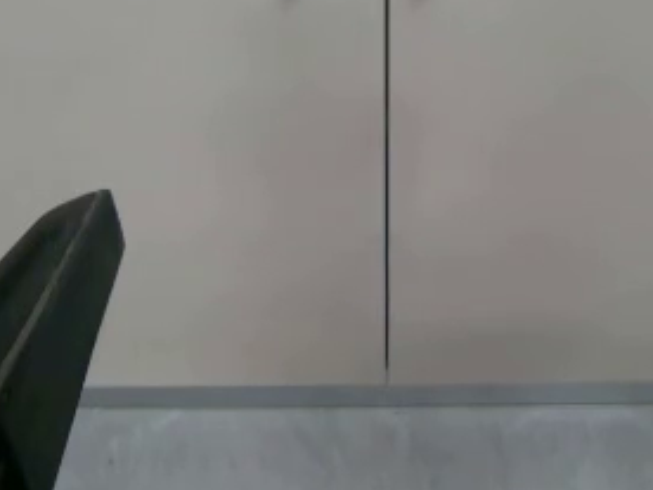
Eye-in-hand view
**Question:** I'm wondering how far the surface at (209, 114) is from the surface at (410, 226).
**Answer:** 167 millimeters.

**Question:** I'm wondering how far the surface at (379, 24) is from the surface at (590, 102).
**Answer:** 146 millimeters.

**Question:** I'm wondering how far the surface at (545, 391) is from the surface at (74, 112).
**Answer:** 541 millimeters.

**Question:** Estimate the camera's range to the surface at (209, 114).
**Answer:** 508 millimeters.

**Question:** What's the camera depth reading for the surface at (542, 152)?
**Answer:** 521 millimeters.

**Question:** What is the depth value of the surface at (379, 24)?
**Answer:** 458 millimeters.

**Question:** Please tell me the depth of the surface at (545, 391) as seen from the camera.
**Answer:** 801 millimeters.

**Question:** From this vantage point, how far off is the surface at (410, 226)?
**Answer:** 572 millimeters.

